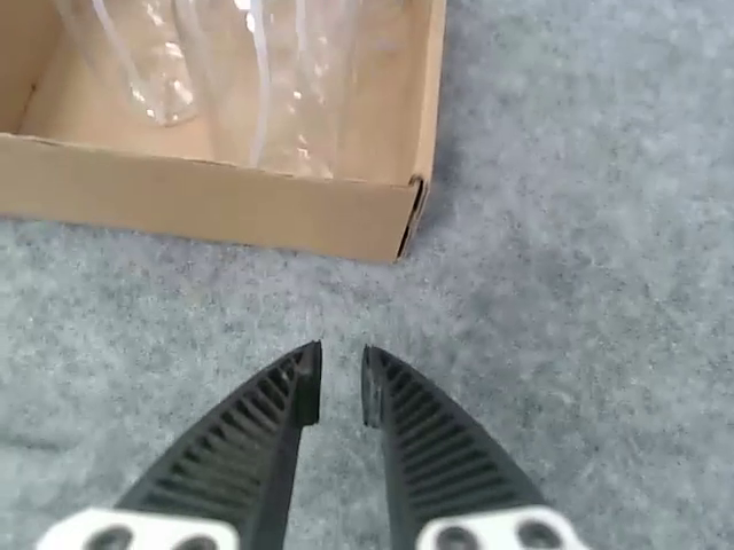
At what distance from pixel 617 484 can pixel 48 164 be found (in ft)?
0.642

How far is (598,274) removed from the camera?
0.190 metres

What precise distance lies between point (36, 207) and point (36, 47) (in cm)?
7.6

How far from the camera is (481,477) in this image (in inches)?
3.49

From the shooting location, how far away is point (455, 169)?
207mm

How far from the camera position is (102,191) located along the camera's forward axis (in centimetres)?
16.1

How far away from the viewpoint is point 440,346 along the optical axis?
0.176 m

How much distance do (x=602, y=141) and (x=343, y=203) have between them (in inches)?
4.98

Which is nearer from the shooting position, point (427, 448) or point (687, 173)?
point (427, 448)

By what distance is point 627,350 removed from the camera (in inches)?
7.06

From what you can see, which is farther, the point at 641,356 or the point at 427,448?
the point at 641,356

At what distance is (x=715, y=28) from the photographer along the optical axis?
249 mm

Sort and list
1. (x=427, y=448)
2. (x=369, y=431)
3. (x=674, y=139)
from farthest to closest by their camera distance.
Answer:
1. (x=674, y=139)
2. (x=369, y=431)
3. (x=427, y=448)

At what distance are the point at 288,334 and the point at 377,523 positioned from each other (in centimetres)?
6.5

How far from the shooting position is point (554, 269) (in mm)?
190

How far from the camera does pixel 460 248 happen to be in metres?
0.192

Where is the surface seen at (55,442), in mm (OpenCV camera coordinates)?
(-98, 51, 157)

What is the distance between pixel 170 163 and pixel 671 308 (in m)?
0.173

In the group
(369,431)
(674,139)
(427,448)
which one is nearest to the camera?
(427,448)

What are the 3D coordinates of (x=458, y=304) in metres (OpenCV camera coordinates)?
(0.029, 0.010, 0.183)

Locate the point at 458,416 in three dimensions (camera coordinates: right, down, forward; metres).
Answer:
(0.016, 0.029, 0.105)

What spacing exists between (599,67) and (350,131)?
0.121 metres
